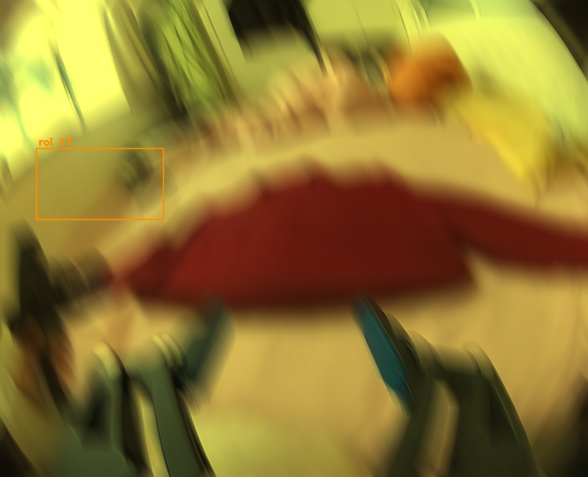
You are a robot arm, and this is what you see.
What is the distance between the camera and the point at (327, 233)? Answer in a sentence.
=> The point at (327, 233) sits about 317 millimeters away.
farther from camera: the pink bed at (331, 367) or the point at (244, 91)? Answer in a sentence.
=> It would be the point at (244, 91).
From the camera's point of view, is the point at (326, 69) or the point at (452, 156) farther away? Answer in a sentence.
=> The point at (326, 69) is further.
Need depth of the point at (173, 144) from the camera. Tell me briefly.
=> Somewhere near 940 millimeters.
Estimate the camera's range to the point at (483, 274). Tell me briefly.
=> 203 millimeters, roughly.
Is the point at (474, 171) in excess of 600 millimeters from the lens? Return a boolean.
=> False
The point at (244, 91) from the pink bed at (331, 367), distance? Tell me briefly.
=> roughly 1772 millimeters
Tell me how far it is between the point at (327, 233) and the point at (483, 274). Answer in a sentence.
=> It's about 224 millimeters.
